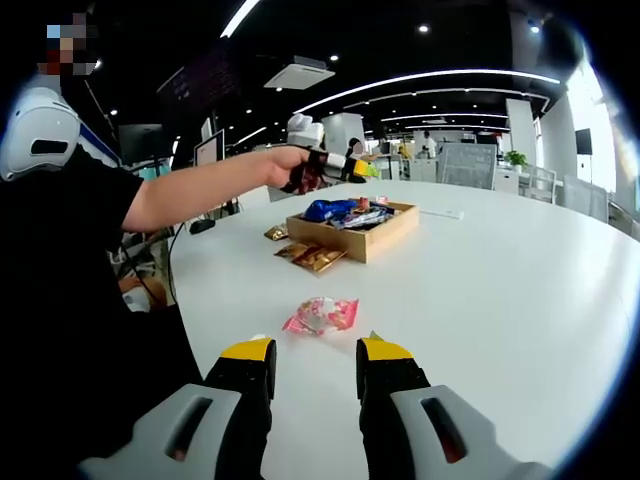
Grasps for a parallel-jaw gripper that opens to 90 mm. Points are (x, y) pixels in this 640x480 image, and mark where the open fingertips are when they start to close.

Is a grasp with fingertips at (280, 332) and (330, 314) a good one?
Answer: No

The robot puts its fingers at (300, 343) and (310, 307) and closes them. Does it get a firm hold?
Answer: Yes

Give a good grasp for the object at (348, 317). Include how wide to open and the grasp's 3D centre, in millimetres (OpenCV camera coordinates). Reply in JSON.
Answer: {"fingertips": [[280, 324], [366, 318]], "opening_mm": 86, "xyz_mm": [6, 77, 195]}

